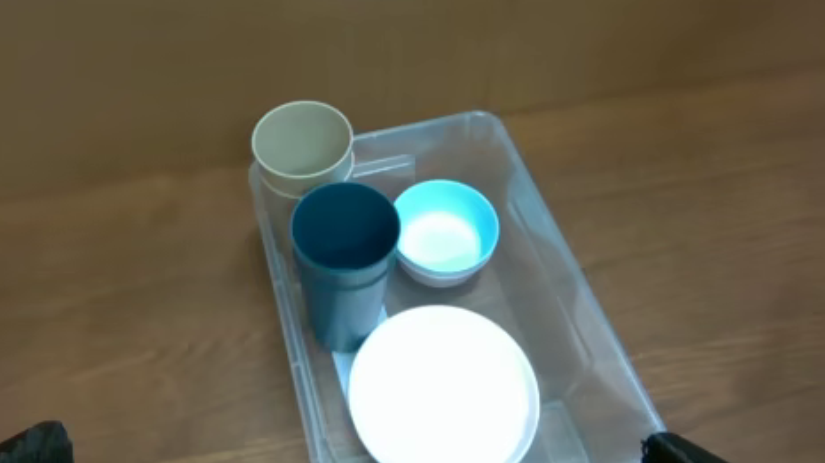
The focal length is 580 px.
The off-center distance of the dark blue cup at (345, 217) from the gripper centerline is 14 millimeters left.
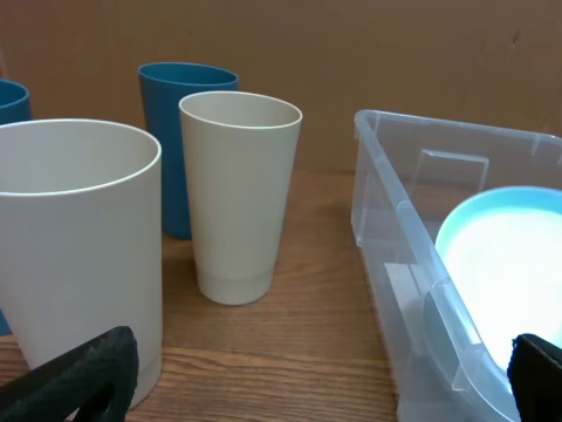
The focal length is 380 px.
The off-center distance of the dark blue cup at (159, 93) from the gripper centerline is 140 millimeters left.
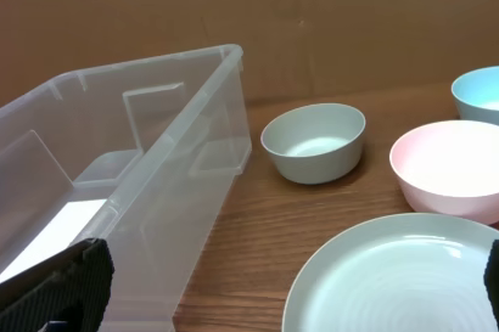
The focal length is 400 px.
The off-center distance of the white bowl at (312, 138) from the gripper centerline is 21 millimeters right.
